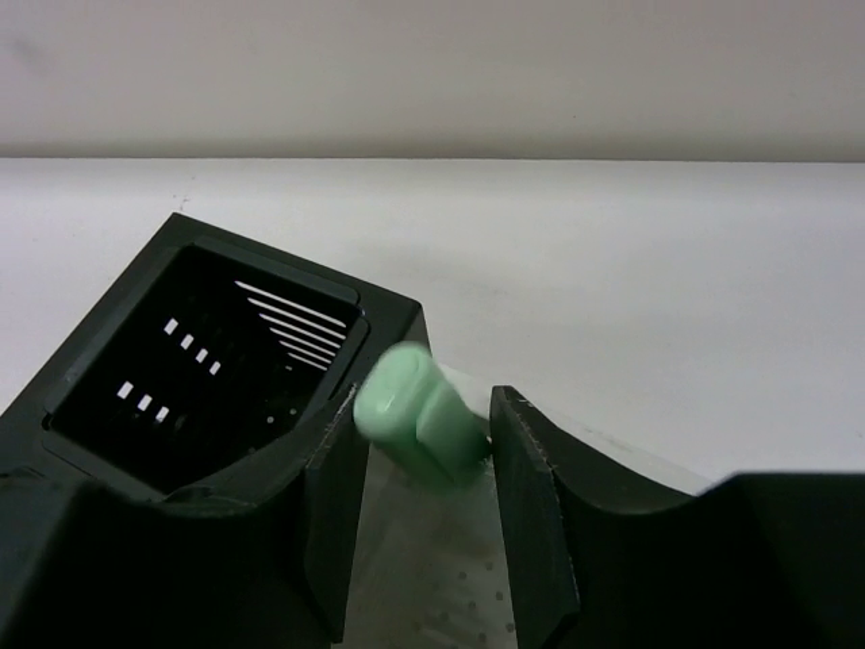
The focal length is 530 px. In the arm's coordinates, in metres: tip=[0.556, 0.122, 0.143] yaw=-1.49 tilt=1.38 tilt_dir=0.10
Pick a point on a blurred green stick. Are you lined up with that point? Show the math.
Blurred green stick: pixel (422, 421)
Going straight down, the gripper lands at: (427, 396)
Gap right in the picture: about 0.000 m
Gap up in the picture: about -0.014 m
Picture right, in the arm's axes = (cos(yaw), sin(yaw)) = (cos(-1.49), sin(-1.49)) = (0.081, -0.997)
Picture up, in the arm's axes = (-sin(yaw), cos(yaw)) = (0.997, 0.081)
Move = gap right * picture right + gap up * picture up = 0.000 * (0.081, -0.997) + (-0.014) * (0.997, 0.081) = (-0.014, -0.001) m
New position = tip + move = (0.556, 0.122) + (-0.014, -0.001) = (0.542, 0.121) m
Length of the move = sqrt((-0.014)^2 + (-0.001)^2) = 0.014 m
Lined up (within 0.02 m)? 0.014 < 0.02, so yes
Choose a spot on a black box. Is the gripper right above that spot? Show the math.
Black box: pixel (204, 367)
Going straight down, the gripper lands at: (427, 396)
Gap right in the picture: about -0.099 m
Gap up in the picture: about 0.038 m
Picture right, in the arm's axes = (cos(yaw), sin(yaw)) = (cos(-1.49), sin(-1.49)) = (0.081, -0.997)
Picture up, in the arm's axes = (-sin(yaw), cos(yaw)) = (0.997, 0.081)
Move = gap right * picture right + gap up * picture up = -0.099 * (0.081, -0.997) + 0.038 * (0.997, 0.081) = (0.030, 0.102) m
New position = tip + move = (0.556, 0.122) + (0.030, 0.102) = (0.586, 0.224) m
Length of the move = sqrt(0.030^2 + 0.102^2) = 0.106 m
Lined up (within 0.02 m)? 0.106 >= 0.02, so no
